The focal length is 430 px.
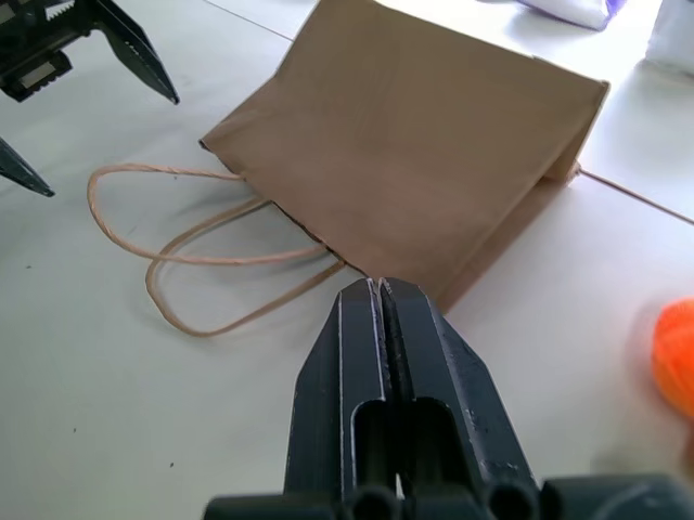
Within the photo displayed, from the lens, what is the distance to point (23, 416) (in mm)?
201

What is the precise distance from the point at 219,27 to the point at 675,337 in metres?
0.483

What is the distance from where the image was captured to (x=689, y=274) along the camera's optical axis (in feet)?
0.760

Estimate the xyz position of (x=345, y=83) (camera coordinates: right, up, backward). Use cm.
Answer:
(0.2, 11.3, -27.2)

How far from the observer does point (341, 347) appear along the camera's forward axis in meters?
0.070

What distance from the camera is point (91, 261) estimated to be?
256 millimetres

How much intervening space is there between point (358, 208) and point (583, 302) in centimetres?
13.0

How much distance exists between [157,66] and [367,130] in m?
0.159

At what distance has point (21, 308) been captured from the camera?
0.239 meters

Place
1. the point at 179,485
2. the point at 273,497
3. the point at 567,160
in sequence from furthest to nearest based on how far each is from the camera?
the point at 567,160, the point at 179,485, the point at 273,497

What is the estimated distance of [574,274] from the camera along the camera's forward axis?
0.235m

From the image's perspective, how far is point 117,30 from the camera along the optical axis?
0.871 feet

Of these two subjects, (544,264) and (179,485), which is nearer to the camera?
(179,485)

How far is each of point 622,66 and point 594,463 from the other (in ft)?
1.137

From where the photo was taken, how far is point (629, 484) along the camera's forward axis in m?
0.048

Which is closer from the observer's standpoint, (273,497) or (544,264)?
(273,497)

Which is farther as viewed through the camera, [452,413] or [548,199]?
[548,199]

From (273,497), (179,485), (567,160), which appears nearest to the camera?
(273,497)

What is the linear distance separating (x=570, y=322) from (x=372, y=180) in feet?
0.420

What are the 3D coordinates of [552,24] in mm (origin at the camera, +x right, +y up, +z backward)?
(212, 238, -425)

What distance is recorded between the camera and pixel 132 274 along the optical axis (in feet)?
0.815

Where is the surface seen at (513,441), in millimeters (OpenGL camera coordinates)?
(24, -25, -59)

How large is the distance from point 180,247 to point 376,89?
15.3cm
